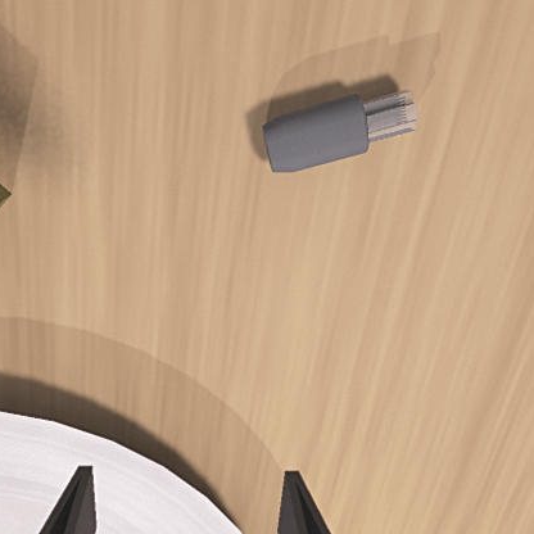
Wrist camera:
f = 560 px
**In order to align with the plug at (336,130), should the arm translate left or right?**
right

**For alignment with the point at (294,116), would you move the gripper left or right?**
right

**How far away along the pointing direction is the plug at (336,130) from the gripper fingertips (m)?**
0.094

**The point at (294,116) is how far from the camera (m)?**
0.169

